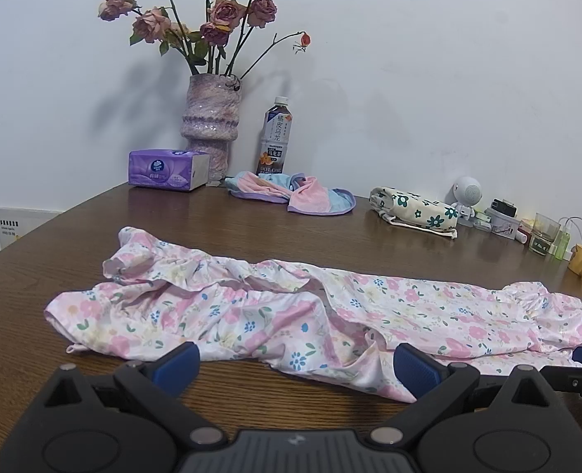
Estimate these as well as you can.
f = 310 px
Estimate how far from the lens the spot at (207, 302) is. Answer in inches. About 7.8 inches
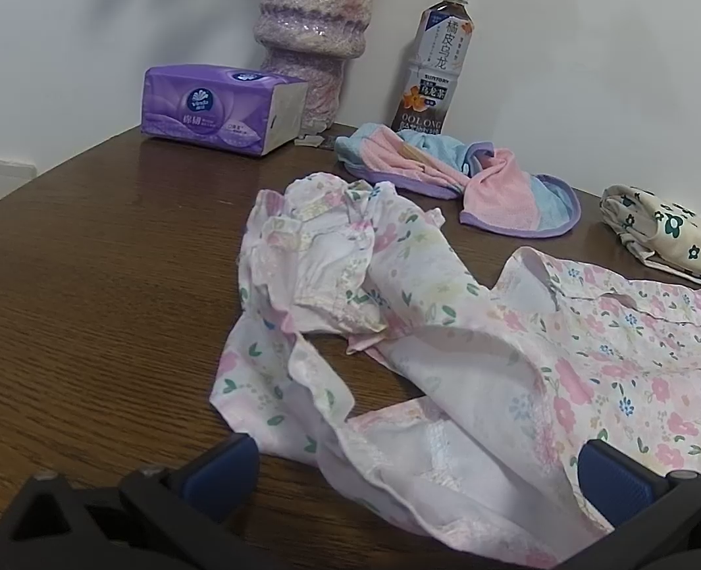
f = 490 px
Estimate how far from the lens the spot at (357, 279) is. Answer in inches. About 8.6 inches
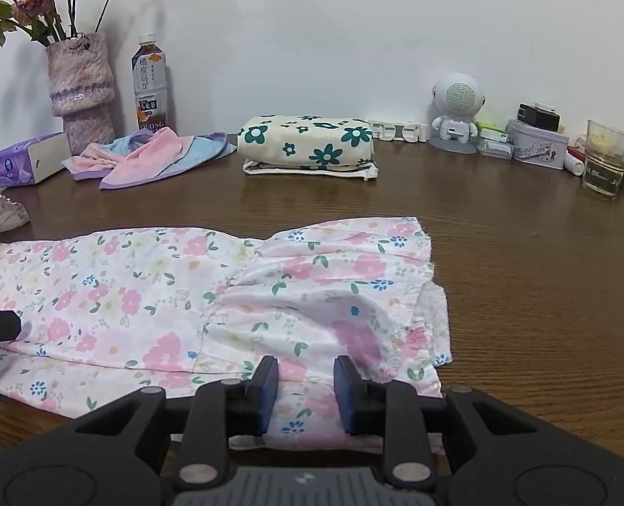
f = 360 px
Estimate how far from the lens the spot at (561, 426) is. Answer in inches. About 5.2 inches
